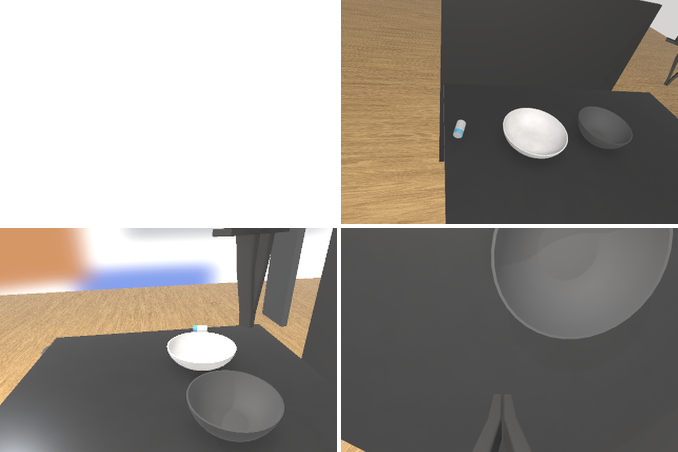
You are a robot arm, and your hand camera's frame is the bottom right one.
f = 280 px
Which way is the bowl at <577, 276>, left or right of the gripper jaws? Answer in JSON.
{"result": "right"}

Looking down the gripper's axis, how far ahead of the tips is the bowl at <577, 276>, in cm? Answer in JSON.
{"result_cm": 23.5}

